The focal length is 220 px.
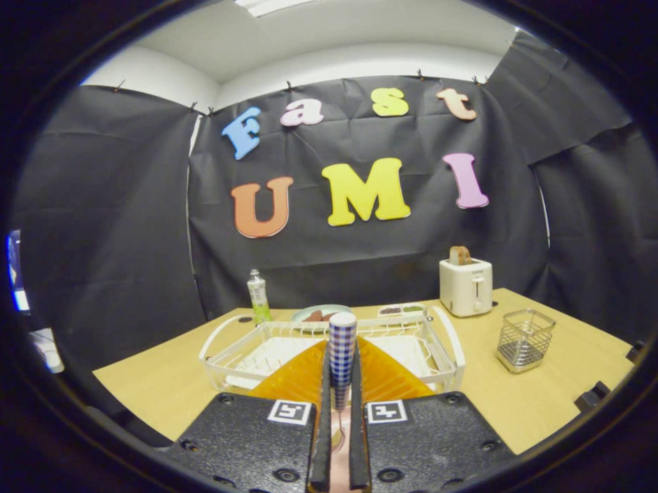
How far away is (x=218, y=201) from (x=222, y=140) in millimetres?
430

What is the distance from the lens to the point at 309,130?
3.079ft

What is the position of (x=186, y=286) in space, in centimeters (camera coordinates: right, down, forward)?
(-69.2, 21.5, 91.1)

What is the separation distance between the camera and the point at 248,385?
0.277 metres

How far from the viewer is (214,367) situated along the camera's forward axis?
277 mm

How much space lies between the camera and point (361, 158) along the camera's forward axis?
2.958 feet

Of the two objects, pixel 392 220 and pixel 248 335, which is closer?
pixel 248 335

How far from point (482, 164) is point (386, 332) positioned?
3.055 ft

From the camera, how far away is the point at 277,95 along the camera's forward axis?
0.975 m

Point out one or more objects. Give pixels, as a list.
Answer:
- checkered spoon handle (342, 348)

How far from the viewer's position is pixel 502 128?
74.6 centimetres

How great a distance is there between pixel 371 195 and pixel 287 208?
1.173 ft

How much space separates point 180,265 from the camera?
90.0 cm

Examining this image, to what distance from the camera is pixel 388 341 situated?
17.47 inches

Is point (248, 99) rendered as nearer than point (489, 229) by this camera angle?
No

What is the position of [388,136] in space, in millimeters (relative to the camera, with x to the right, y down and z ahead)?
(262, -579, 882)

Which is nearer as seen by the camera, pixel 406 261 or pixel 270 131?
pixel 406 261

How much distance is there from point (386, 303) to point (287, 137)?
980 millimetres
